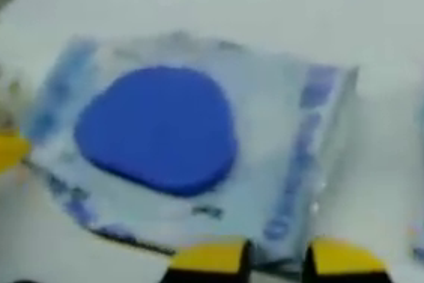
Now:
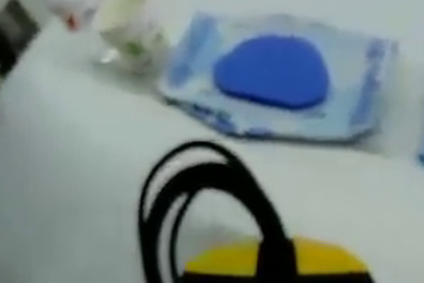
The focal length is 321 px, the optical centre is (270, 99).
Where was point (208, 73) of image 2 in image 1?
[71, 127]
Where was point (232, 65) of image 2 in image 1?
[100, 116]
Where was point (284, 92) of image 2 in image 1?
[168, 160]
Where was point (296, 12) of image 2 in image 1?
[196, 32]
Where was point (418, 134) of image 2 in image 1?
[406, 209]
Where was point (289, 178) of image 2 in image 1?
out of view
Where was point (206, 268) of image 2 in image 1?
on the gripper
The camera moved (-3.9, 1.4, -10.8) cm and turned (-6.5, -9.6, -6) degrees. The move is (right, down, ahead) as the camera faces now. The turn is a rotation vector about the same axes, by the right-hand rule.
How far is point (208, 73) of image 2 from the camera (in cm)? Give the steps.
Match in image 1: (71, 127)
Lens distortion: too large to triangulate
Depth by eye ≈ 30.9 cm
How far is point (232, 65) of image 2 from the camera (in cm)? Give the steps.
Match in image 1: (100, 116)
Lens distortion: too large to triangulate
Depth by eye ≈ 29.9 cm
